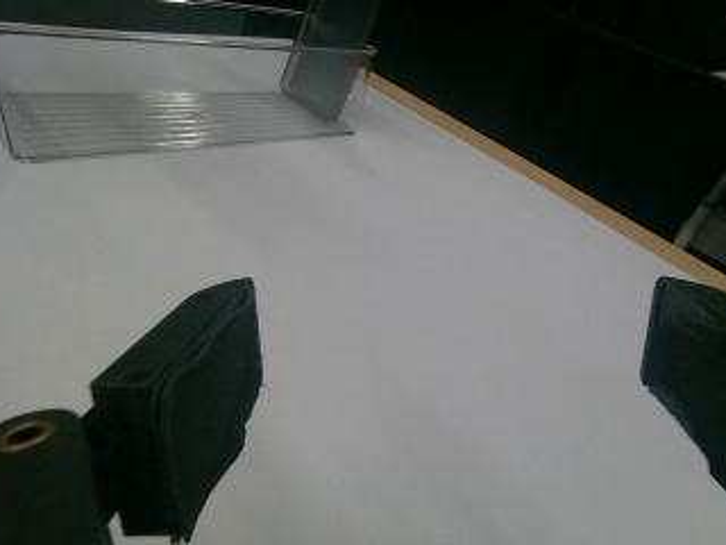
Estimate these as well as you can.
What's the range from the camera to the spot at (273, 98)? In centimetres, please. Approximately 38.7 cm.
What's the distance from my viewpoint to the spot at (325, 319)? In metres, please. Approximately 0.248 m.
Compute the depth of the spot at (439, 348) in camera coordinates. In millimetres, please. Approximately 249 mm.
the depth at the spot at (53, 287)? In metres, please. Approximately 0.226 m.
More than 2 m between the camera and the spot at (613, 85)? No.
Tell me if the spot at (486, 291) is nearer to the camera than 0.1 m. No.
